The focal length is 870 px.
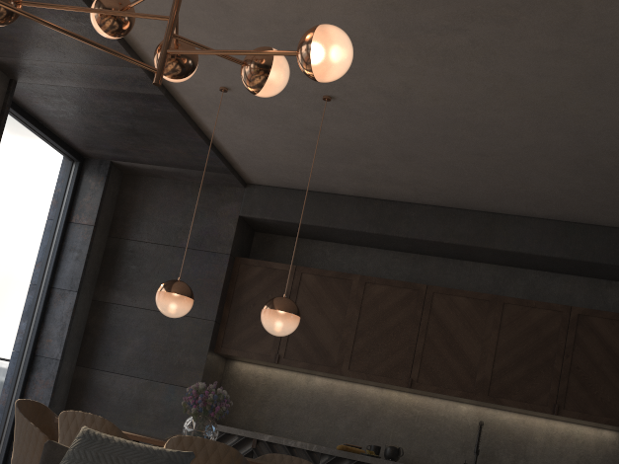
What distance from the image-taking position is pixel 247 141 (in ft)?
21.8

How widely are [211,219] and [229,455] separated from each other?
12.1 ft

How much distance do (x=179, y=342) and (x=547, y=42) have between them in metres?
4.18

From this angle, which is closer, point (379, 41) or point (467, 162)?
point (379, 41)

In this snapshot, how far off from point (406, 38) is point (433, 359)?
3.15m

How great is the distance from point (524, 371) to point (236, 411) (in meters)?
2.50

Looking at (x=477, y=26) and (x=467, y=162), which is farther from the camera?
(x=467, y=162)

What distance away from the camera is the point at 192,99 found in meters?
6.05

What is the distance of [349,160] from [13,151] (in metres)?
2.62

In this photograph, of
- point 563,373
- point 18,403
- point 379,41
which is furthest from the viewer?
point 563,373

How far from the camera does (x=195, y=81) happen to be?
5.74 m

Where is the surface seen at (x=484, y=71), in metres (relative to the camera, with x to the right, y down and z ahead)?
(0.94, -0.86, 4.84)

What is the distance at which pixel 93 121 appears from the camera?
6.77 meters

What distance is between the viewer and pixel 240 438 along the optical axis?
693 cm

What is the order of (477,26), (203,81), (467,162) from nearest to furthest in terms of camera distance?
(477,26) < (203,81) < (467,162)

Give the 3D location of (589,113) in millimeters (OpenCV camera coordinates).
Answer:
(1577, -663, 5071)

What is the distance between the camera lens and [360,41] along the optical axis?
4.78 m

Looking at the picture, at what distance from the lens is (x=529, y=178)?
245 inches

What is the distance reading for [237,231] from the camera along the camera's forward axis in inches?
300

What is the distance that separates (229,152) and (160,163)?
2.62 ft

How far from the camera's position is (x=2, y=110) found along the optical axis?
6.15 metres

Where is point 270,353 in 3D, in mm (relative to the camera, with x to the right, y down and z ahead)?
(-335, 1034, 7330)
